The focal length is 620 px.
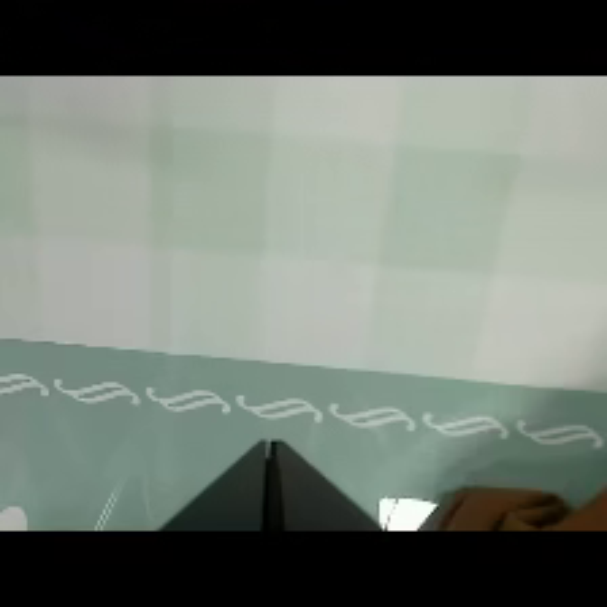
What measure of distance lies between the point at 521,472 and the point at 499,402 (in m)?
0.035

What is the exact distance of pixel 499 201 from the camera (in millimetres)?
213

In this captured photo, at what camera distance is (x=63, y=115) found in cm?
20.8

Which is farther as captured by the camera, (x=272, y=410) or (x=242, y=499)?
(x=272, y=410)

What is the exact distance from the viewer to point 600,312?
0.745ft

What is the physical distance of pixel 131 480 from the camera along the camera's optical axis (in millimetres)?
264

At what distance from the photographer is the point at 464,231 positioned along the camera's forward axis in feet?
0.715

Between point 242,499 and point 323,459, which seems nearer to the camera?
point 242,499

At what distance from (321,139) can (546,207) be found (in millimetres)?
81

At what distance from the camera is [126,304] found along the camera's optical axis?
234 millimetres

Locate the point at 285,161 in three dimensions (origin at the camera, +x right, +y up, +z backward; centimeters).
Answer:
(0.8, 6.0, -21.1)

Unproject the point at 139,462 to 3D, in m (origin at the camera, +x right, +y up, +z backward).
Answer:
(-0.052, -0.052, -0.260)

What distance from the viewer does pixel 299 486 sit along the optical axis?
0.156m

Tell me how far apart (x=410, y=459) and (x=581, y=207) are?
0.113 meters

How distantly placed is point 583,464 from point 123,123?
0.719 feet

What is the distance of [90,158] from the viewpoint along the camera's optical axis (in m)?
0.213

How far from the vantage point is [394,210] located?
0.216m

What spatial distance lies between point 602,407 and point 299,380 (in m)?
0.118

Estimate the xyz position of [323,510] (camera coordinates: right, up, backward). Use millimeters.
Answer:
(14, -39, -141)
